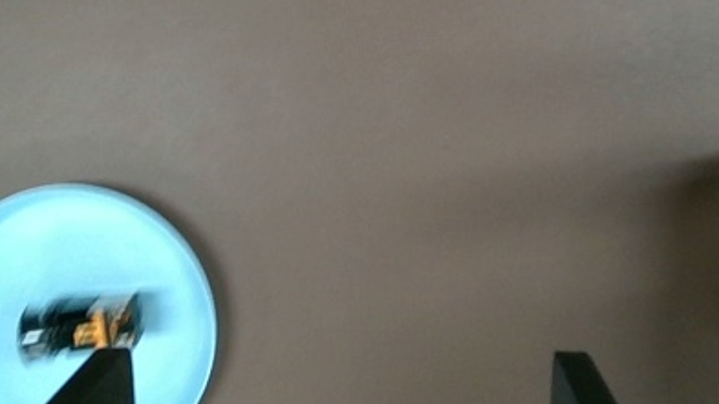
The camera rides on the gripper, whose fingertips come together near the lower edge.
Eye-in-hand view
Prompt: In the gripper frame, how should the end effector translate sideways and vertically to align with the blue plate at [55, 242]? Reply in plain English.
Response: Go 202mm to the left and 39mm down.

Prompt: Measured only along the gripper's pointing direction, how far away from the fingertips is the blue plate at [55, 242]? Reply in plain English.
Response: 282mm ahead.

